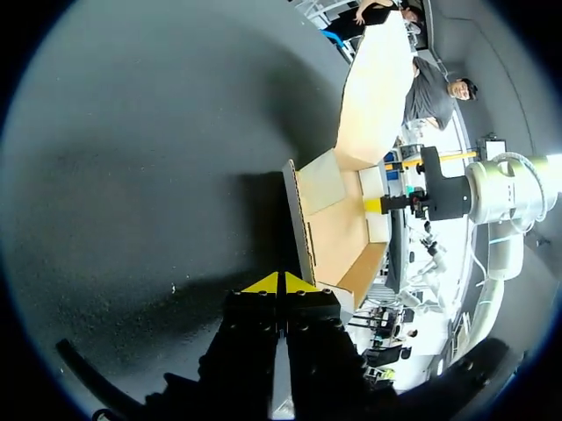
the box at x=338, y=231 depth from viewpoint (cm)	21
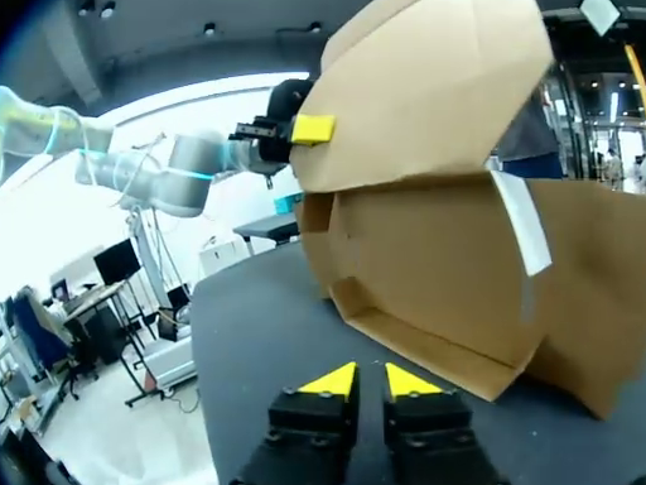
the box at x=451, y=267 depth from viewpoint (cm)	17
